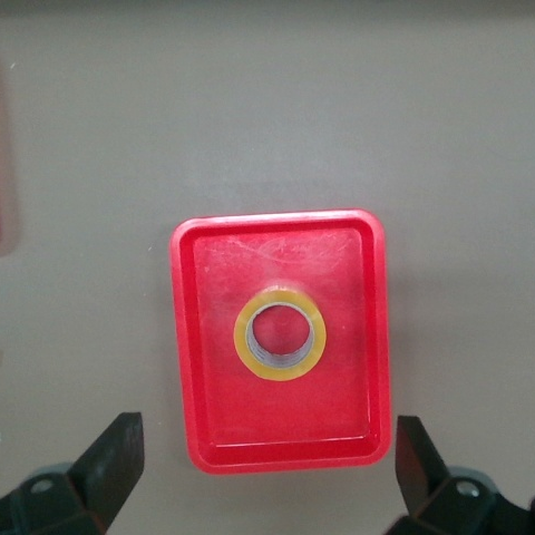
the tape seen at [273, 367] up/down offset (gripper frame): Down 0.102 meters.
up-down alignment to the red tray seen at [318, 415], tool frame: Down 0.185 meters.
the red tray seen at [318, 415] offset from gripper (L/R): Right 0.036 meters.
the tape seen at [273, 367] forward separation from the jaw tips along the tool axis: 0.354 meters.
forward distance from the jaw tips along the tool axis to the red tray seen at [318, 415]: 0.399 meters.
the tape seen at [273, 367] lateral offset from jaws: Left 0.021 meters.
